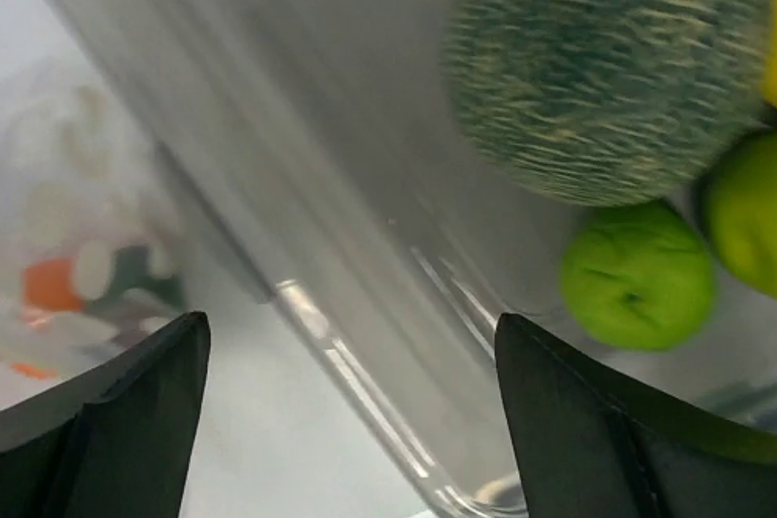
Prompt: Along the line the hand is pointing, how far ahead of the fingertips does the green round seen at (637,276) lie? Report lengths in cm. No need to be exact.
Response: 7 cm.

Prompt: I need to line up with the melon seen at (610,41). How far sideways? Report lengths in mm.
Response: 82 mm to the right or so.

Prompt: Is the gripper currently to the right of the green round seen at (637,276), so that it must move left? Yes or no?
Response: no

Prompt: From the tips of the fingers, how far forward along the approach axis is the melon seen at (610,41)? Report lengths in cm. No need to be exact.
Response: I'd say 9 cm.

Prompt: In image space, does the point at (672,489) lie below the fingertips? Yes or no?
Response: Yes.

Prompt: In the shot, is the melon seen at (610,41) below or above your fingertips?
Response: The melon seen at (610,41) appears above the fingertips in the shot.

